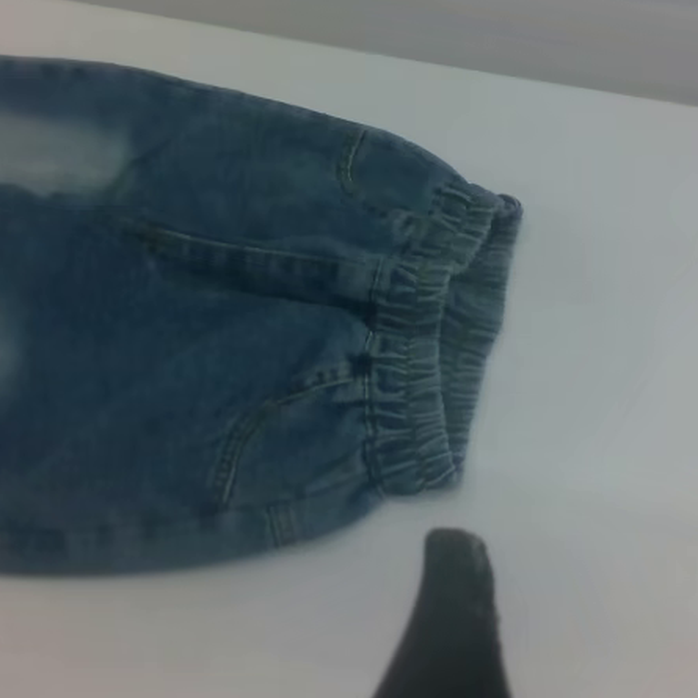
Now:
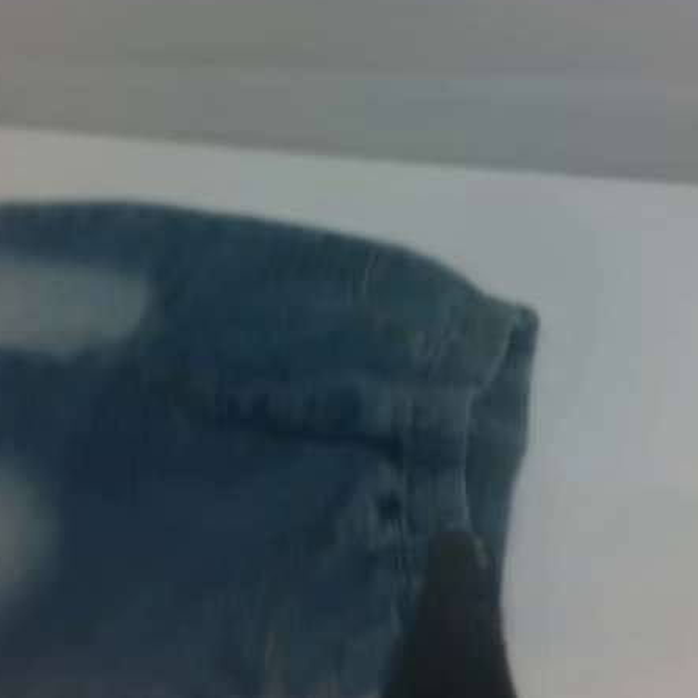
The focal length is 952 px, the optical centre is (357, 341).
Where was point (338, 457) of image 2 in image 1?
[311, 314]
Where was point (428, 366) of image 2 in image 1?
[408, 241]
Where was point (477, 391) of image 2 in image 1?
[455, 267]
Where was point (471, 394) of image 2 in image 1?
[449, 268]
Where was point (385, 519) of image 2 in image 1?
[355, 375]
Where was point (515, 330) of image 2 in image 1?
[497, 216]
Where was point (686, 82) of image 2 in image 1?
[682, 5]
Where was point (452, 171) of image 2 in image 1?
[444, 71]
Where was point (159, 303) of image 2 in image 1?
[137, 160]
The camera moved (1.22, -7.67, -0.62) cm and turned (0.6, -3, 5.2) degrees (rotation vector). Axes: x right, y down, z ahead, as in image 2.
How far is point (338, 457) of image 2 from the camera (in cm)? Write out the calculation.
Same point in image 1: (311, 314)
Lens distortion: small
Corrected for the turn = (311, 314) rotated by (-0.6, 3, -5.2) degrees = (359, 326)
Parallax in y = 326 - 457 = -131 px
Pixels from centre = 326 - 341 = -15 px
Depth = (focal length · move down - pixels from centre · move ahead) / parallax = (952 · (-7.67) - (-15) · (-0.62)) / (-131) = (-7301.84 - 9.3) / (-131) = -7311.14 / (-131) = 55.8 cm
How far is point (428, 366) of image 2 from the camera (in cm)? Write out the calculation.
Same point in image 1: (408, 241)
Lens distortion: small
Corrected for the turn = (408, 241) rotated by (-0.6, 3, -5.2) degrees = (449, 244)
Parallax in y = 244 - 366 = -122 px
Pixels from centre = 244 - 341 = -97 px
Depth = (focal length · move down - pixels from centre · move ahead) / parallax = (952 · (-7.67) - (-97) · (-0.62)) / (-122) = (-7301.84 - 60.14) / (-122) = -7361.98 / (-122) = 60.3 cm
